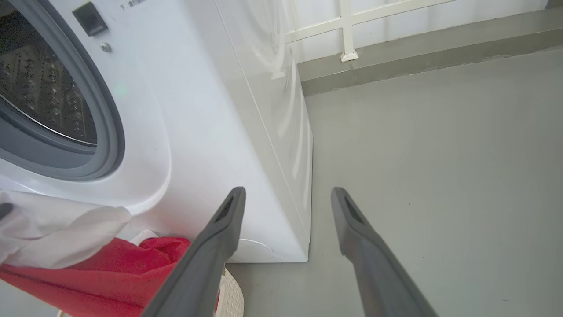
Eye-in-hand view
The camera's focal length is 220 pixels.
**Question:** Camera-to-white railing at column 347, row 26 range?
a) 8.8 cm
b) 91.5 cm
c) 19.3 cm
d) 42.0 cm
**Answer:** b)

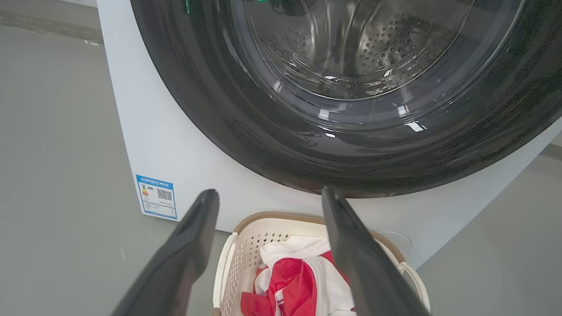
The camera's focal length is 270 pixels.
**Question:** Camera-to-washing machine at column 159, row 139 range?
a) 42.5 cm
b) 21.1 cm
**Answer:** a)

